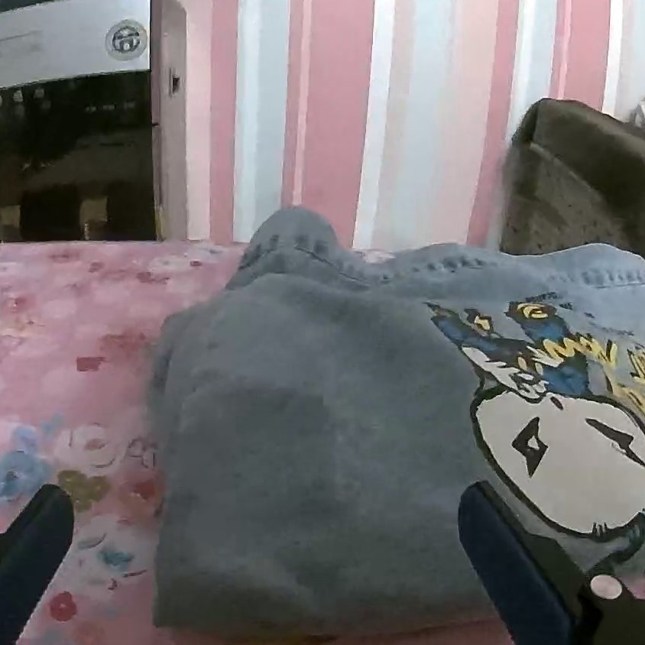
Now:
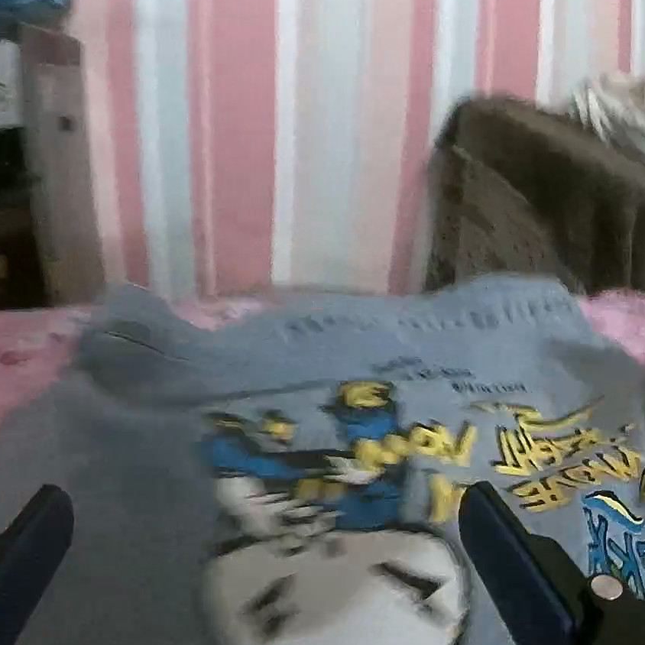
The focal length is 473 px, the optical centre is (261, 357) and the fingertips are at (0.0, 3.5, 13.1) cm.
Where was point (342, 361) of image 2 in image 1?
[497, 291]
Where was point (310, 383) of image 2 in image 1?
[481, 300]
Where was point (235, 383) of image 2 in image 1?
[411, 299]
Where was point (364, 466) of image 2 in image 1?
[552, 355]
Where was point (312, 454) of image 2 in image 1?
[515, 342]
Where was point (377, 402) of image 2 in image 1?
[546, 316]
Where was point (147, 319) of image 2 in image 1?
[322, 238]
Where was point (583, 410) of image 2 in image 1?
out of view
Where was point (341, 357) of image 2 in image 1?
[495, 288]
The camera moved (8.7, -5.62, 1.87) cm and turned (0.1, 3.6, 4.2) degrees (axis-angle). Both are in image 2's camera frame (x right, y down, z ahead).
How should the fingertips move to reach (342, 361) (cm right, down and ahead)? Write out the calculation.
Match in image 1: (497, 291)
Lens distortion: too large to triangulate
Depth by eye ≈ 26.8 cm
Right of the camera = (x − centre x) × depth ÷ focal length = (342 − 261) × 26.8 ÷ 473 = 4.6 cm
Down from the camera = (y − centre y) × depth ÷ focal length = (361 − 357) × 26.8 ÷ 473 = 0.2 cm
From the fingertips = (right, down, depth) − fingertips = (4.6, 0.2, 26.8) − (0.0, 3.5, 13.1) = (4.6, -3.3, 13.7) cm
Would closing now pinch that exact spot? no
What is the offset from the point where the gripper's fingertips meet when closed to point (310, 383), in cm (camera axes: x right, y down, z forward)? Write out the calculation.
Match in image 1: (481, 300)
Lens distortion: too large to triangulate
Depth by eye ≈ 25.0 cm
Right of the camera = (x − centre x) × depth ÷ focal length = (310 − 261) × 25.0 ÷ 473 = 2.6 cm
Down from the camera = (y − centre y) × depth ÷ focal length = (383 − 357) × 25.0 ÷ 473 = 1.4 cm
From the fingertips = (right, down, depth) − fingertips = (2.6, 1.4, 25.0) − (0.0, 3.5, 13.1) = (2.6, -2.1, 11.9) cm
Would closing now pinch that exact spot? no
